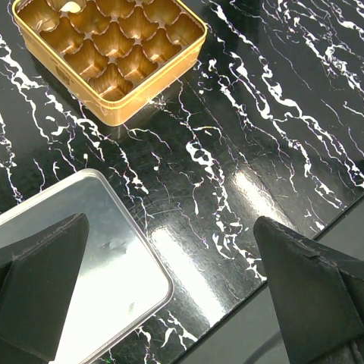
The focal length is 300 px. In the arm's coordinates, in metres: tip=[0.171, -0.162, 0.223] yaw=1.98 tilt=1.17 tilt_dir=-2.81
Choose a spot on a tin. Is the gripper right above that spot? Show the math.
Tin: pixel (110, 53)
Going straight down, the gripper lands at: (140, 252)
Offset right in the picture ≈ -0.053 m
Offset up in the picture ≈ 0.256 m
Picture right, in the arm's axes = (cos(yaw), sin(yaw)) = (cos(1.98), sin(1.98)) = (-0.398, 0.917)
Picture up, in the arm's axes = (-sin(yaw), cos(yaw)) = (-0.917, -0.398)
Move = offset right · picture right + offset up · picture up = -0.053 · (-0.398, 0.917) + 0.256 · (-0.917, -0.398) = (-0.214, -0.150) m
Goal = tip + move = (0.171, -0.162) + (-0.214, -0.150) = (-0.043, -0.312) m
Distance to move = √((-0.214)² + (-0.150)²) = 0.261 m
Lined up (within 0.02 m)? 0.261 ≥ 0.02, so no
